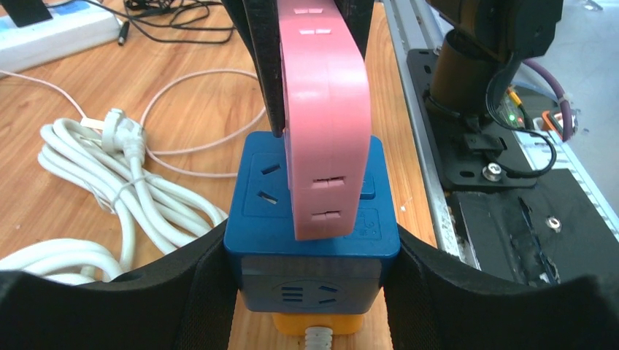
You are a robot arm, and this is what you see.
To back the gripper away from the white adaptor along the image's horizontal axis, should it move left or right? Right
On the image's horizontal axis, does the pink adapter fall left or right of the white adaptor? Right
Up or down: where is the pink adapter in the image relative to the white adaptor? Down
Would a robot that picked up the white adaptor and carried it to the pink adapter need to move it farther from the camera or closer to the camera? Closer
